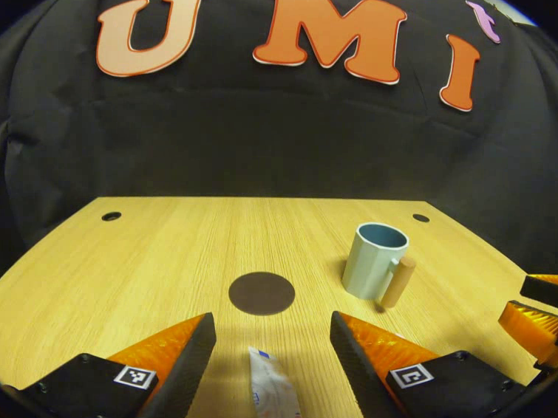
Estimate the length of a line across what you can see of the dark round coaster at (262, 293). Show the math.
Physical span ≈ 9.6 cm
Opposite edges: (228, 293), (295, 293)
Span in pixels = 295 − 228 = 67 px
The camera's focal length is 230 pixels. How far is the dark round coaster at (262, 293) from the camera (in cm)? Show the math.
Depth = focal length × physical span ÷ span in pixels = 230 × 9.6 ÷ 67 = 33.0 cm
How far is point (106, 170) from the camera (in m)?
0.56
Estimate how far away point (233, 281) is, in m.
0.34
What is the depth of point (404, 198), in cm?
76.4
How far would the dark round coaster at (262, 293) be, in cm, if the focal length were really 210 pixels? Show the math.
Depth = focal length × physical span ÷ span in pixels = 210 × 9.6 ÷ 67 = 30.1 cm
